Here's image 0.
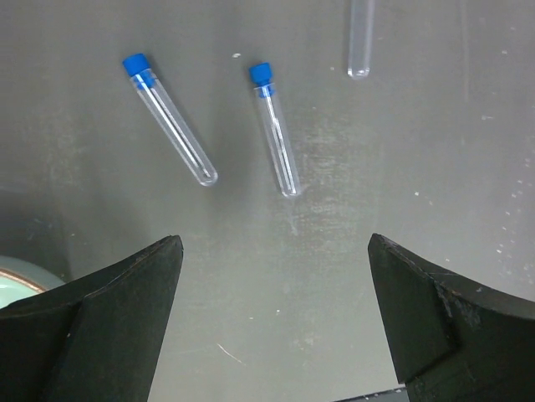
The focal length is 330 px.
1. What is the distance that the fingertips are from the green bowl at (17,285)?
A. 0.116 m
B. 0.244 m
A. 0.116 m
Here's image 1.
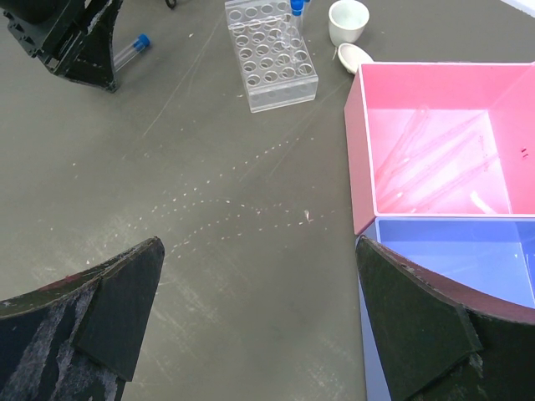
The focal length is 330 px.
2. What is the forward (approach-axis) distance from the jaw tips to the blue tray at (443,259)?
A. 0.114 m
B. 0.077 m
B. 0.077 m
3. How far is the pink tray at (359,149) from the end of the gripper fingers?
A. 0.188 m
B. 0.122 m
A. 0.188 m
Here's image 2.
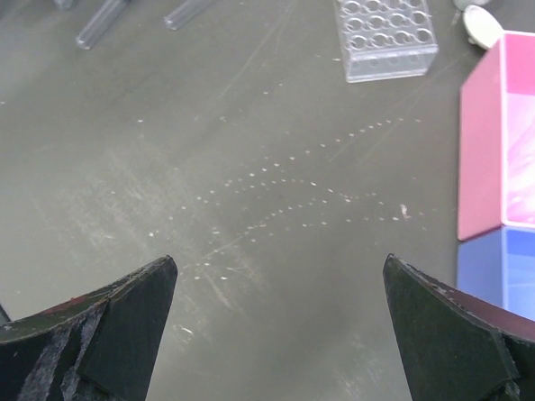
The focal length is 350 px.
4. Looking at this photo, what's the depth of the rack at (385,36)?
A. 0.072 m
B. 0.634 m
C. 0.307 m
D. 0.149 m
C. 0.307 m
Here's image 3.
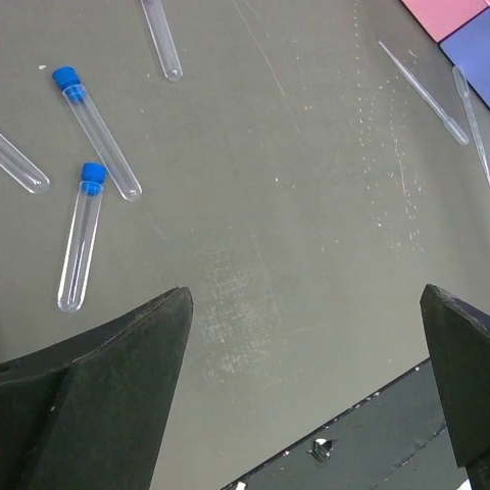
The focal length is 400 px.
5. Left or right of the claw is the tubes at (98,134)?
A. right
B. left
B. left
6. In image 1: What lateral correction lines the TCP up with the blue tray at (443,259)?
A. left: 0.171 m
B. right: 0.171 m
B. right: 0.171 m
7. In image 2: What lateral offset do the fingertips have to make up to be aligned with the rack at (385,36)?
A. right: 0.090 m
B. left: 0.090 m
A. right: 0.090 m
